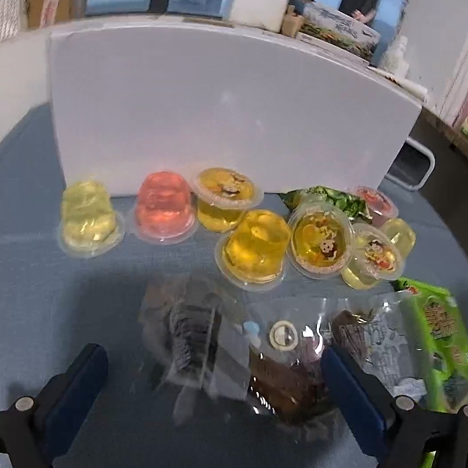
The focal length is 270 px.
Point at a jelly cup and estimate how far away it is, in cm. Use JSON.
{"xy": [161, 217], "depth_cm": 15.8}
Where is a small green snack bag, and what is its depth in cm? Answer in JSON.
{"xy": [444, 322], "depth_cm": 14.4}
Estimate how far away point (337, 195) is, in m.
0.171
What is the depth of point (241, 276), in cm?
15.3
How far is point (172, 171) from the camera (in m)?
0.175
